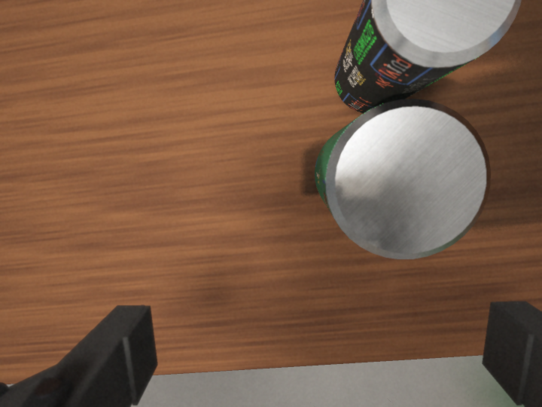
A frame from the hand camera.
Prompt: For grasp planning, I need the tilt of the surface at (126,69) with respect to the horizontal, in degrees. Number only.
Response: 0

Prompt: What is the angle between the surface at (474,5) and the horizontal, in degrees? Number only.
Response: 0

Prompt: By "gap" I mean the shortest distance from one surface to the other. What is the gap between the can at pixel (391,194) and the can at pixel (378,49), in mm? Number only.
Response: 7

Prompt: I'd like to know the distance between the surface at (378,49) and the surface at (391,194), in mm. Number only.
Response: 61

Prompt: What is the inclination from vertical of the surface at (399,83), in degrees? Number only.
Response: 0

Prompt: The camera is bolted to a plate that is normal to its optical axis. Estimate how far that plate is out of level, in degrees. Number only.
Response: 9

